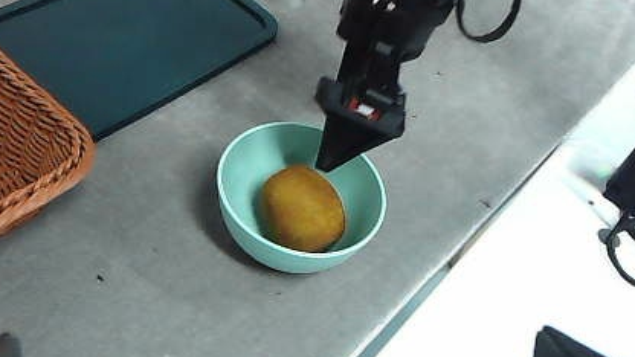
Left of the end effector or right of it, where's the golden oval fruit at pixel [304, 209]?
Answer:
right
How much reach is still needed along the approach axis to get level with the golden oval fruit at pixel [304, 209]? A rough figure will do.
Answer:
about 339 mm
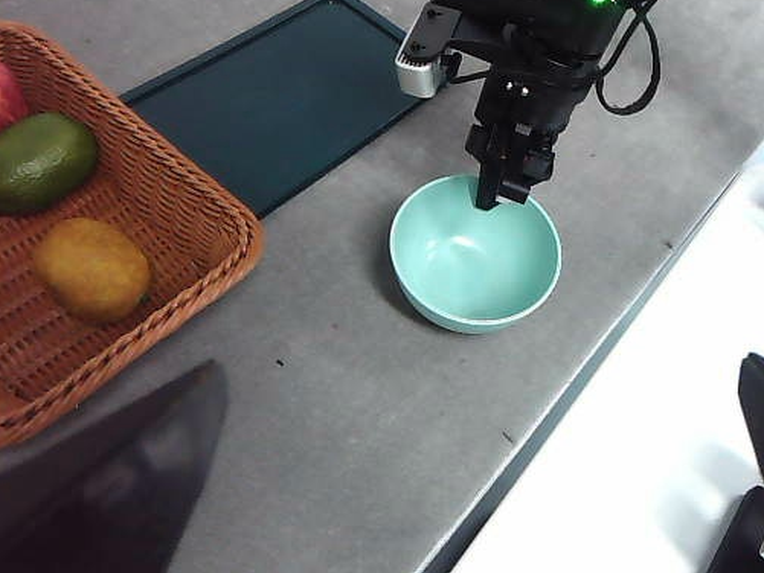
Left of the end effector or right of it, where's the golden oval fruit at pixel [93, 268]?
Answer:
left
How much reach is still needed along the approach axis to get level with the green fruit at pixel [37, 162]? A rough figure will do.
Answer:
about 331 mm
